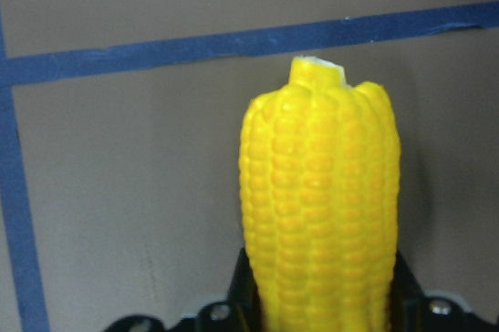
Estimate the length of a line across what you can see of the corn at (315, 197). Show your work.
Physical size ≈ 4.7 cm
Edge pixels: (241, 197), (397, 197)
Size in the image = 397 - 241 = 156 px
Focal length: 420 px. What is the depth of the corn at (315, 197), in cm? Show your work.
Distance = focal length * physical size / size in the image = 420 * 4.7 / 156 = 12.7 cm
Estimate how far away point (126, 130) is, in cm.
15.5
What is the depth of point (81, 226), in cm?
15.5
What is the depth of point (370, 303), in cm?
12.5
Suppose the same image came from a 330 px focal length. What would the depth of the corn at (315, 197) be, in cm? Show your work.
Distance = focal length * physical size / size in the image = 330 * 4.7 / 156 = 9.9 cm
